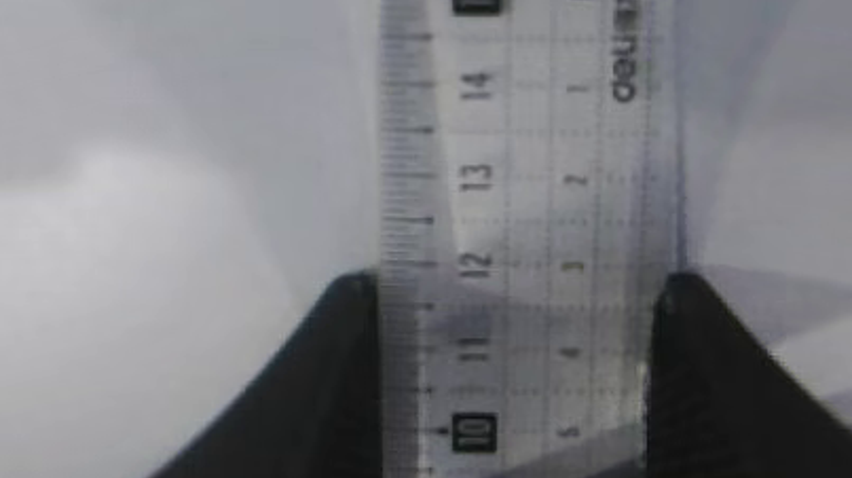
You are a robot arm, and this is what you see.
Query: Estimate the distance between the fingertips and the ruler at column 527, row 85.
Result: 1.1 in
